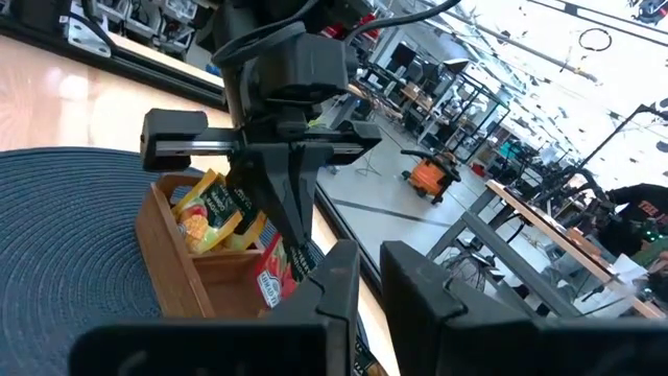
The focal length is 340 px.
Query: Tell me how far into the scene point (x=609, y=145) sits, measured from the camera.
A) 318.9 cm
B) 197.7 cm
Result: A
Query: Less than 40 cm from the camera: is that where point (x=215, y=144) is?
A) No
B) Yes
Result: B
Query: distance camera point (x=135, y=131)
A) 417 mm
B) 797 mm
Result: A
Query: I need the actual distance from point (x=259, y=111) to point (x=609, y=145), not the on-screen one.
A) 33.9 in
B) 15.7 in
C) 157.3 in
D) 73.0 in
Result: C
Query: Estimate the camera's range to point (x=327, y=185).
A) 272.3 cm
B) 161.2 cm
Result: A
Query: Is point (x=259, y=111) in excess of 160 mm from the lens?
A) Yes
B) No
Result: A
